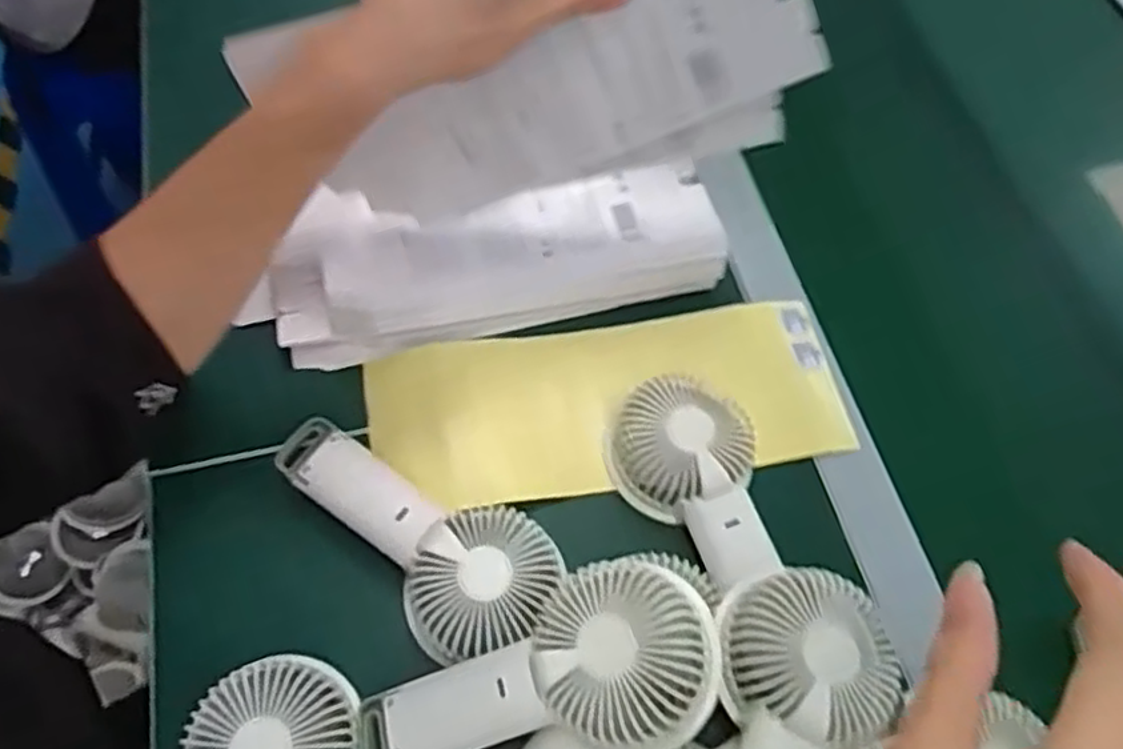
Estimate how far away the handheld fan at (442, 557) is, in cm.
45.4
